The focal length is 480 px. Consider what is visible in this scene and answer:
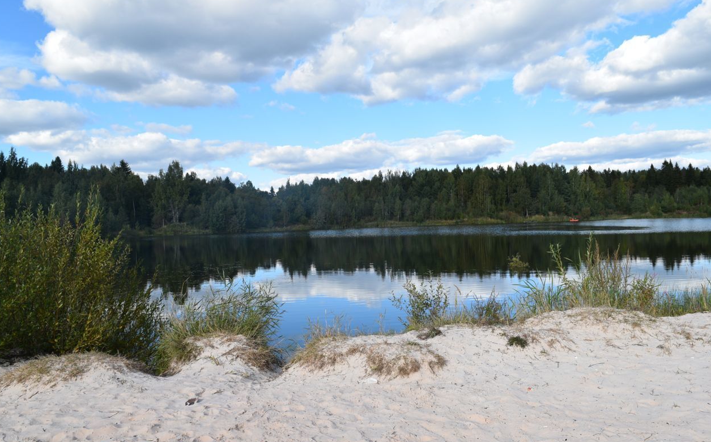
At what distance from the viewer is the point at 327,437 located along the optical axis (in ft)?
17.1

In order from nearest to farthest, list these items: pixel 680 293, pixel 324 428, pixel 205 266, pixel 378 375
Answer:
1. pixel 324 428
2. pixel 378 375
3. pixel 680 293
4. pixel 205 266

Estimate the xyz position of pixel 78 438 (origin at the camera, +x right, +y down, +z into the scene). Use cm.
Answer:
(-298, 235, 514)

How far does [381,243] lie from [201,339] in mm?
42949

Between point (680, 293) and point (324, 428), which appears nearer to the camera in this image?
point (324, 428)

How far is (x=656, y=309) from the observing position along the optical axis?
37.6 ft

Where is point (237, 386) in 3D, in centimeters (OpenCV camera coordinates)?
(-173, 243, 703)

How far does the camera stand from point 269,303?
43.0 ft

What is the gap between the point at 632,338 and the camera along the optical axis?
27.6 ft

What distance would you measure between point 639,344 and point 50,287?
1037 centimetres

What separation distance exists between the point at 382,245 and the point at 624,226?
4070cm

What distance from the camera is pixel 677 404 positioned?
18.6ft

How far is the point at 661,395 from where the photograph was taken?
5986 millimetres

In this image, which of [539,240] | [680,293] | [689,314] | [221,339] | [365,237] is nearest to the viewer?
[221,339]

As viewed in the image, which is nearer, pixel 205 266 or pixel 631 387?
pixel 631 387

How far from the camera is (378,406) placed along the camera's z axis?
613cm

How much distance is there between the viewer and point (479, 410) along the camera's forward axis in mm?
5837

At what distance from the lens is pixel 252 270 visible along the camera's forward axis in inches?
1263

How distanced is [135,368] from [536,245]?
3912cm

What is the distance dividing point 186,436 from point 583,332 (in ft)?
23.0

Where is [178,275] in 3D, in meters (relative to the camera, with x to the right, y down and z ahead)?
(-10.85, 3.36, 29.30)

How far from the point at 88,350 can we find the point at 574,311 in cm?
922

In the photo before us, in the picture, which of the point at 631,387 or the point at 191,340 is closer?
the point at 631,387
